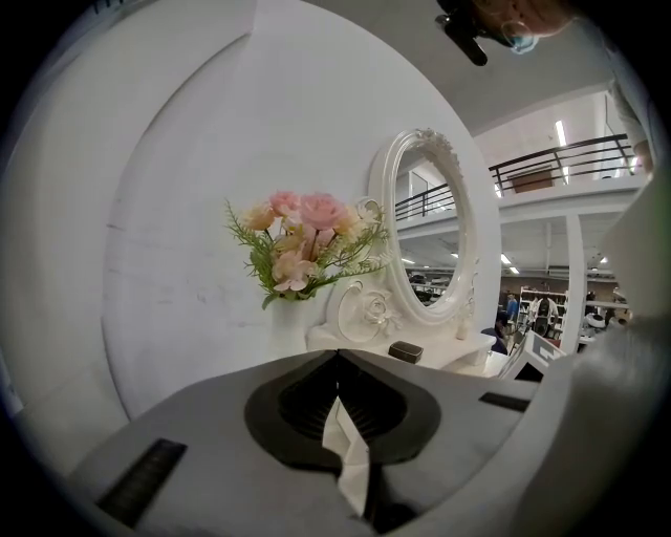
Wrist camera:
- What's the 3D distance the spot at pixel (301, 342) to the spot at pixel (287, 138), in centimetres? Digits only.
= 40.8
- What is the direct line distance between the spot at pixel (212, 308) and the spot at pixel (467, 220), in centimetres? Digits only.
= 90.3
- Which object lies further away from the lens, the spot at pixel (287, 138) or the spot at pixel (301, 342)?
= spot at pixel (287, 138)
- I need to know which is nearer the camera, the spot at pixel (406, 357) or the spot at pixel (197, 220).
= spot at pixel (197, 220)
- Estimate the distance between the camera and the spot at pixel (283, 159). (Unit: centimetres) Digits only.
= 28.7
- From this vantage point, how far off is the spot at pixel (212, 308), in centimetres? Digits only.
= 25.0
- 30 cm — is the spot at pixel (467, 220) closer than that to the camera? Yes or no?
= no
